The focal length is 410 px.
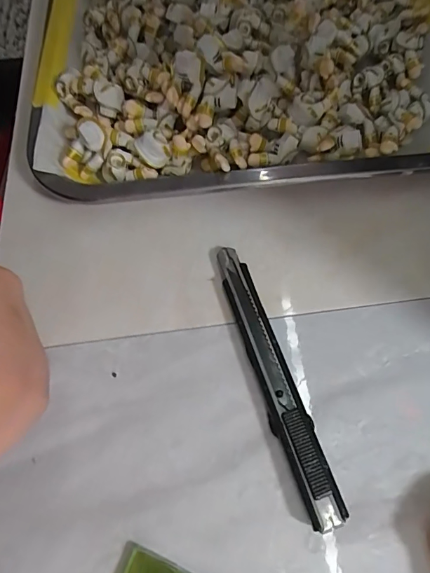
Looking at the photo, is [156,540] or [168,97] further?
[168,97]

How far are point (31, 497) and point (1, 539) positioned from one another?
1.8 centimetres

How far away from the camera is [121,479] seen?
7.12 inches

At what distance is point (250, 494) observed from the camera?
17.4cm

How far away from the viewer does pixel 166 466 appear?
181 mm

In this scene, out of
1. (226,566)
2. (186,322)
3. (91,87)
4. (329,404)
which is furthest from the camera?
(91,87)

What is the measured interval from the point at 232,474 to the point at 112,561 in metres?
0.057

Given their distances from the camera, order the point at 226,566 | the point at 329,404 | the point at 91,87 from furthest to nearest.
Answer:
the point at 91,87 > the point at 329,404 > the point at 226,566

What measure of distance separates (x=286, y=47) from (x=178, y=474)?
23.3 centimetres

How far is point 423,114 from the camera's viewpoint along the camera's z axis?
0.230m

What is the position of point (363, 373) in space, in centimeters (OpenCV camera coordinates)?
(7.1, 4.1, 18.8)

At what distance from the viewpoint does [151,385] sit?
0.198 metres

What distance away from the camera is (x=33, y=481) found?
18.5 centimetres

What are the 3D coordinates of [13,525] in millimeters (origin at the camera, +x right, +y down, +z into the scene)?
(-82, 100, 179)

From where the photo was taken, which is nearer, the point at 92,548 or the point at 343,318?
the point at 92,548

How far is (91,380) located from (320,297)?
0.119 meters

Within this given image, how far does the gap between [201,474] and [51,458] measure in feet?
0.219

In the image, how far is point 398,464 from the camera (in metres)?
0.171

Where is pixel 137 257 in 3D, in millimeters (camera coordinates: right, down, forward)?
(-42, -16, 234)

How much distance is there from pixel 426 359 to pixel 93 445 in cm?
15.9

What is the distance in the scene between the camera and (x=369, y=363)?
18.9 centimetres

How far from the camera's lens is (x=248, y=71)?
23.8 cm

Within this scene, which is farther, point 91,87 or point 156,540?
point 91,87
